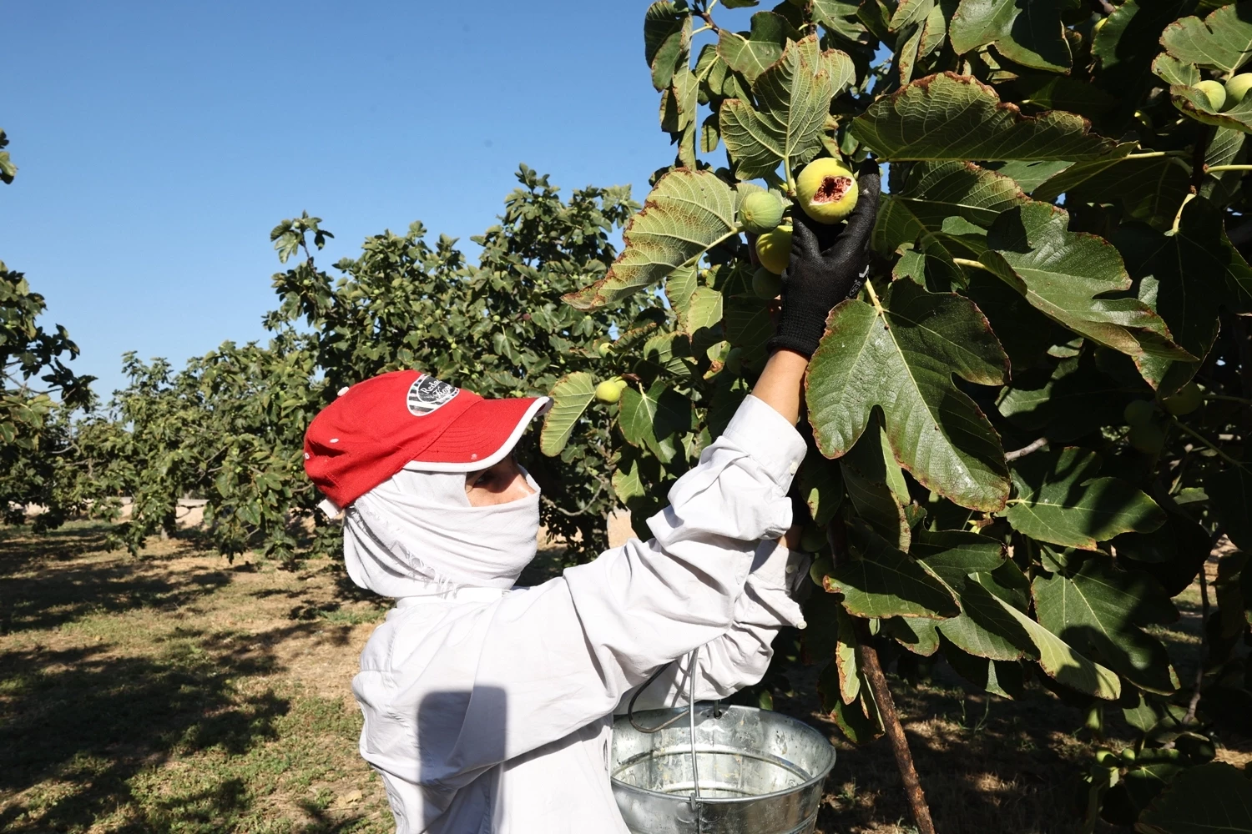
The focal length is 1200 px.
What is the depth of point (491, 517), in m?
1.524
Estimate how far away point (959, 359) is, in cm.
109.8
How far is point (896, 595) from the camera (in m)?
1.195
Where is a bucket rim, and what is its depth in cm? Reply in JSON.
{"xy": [736, 799], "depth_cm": 130.3}
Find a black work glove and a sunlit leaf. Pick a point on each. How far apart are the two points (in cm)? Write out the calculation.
Black work glove: at (824, 268), depth ≈ 113.0 cm
Sunlit leaf: at (969, 125), depth ≈ 104.2 cm
Gap in the image plane ≈ 15.8 cm
Depth gap = 113.0 - 104.2 = 8.8 cm
Distance = √(gap in the image plane² + depth gap²) = √(15.8² + 8.8²) = 18.1 cm
